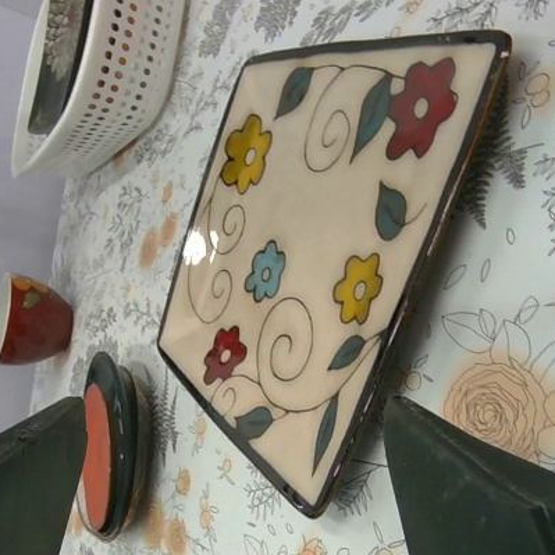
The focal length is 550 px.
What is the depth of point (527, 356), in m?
0.19
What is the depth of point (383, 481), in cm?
23.5
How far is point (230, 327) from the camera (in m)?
0.34
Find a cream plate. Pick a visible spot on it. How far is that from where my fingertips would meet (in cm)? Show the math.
Where the fingertips would meet: pixel (234, 410), depth ≈ 14.9 cm
Cream plate: pixel (335, 237), depth ≈ 27.0 cm
Ahead = object depth - fingertip depth = 27.0 - 14.9 = 12.1 cm
Right of the fingertips ≈ 4.9 cm
Down from the fingertips ≈ -7.0 cm
Total distance = √(ahead² + right² + down²) = √(12.1² + 4.9² + (-7.0)²) = 14.8 cm
